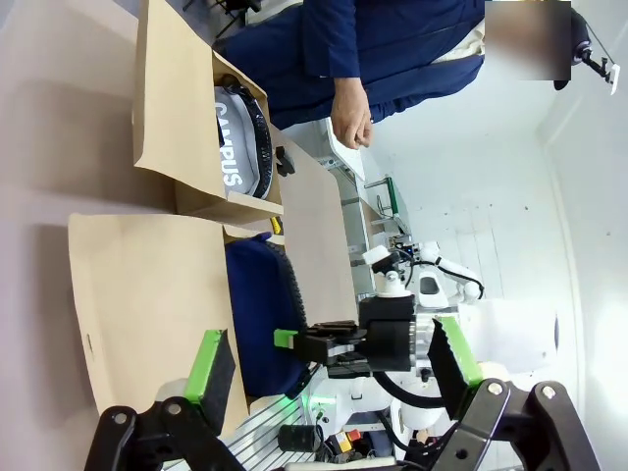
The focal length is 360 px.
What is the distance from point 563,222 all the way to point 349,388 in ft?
9.84

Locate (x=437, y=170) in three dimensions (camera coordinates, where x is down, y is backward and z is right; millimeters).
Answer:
(-727, -3481, 1271)

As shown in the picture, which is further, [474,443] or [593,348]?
[593,348]

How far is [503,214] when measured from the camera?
3.15 metres

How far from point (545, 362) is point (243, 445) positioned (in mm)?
665

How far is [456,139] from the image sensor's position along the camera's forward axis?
328.4 centimetres

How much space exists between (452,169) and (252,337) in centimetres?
343.5

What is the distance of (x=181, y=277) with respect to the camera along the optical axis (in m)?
0.35

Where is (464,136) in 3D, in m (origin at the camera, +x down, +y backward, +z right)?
(-1.033, -3.228, 1.499)

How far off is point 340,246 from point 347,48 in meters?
0.69

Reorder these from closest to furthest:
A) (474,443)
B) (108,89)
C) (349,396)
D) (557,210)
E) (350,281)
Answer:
(474,443) → (108,89) → (349,396) → (350,281) → (557,210)

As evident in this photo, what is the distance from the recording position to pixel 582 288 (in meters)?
2.58

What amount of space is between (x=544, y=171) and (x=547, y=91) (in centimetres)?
85.1

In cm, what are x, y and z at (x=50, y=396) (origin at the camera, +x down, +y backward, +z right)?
(14.6, -24.5, -24.7)

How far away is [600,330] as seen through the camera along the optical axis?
7.471ft

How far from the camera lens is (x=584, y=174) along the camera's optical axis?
2443 mm

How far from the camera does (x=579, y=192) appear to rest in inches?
100.76

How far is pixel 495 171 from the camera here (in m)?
3.24

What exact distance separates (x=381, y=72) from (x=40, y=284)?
79.0 centimetres

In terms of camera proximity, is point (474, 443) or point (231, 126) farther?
point (231, 126)

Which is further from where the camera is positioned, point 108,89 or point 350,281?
point 350,281

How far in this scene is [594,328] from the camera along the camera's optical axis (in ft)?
7.77

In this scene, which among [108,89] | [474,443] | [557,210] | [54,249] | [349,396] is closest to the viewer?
[474,443]
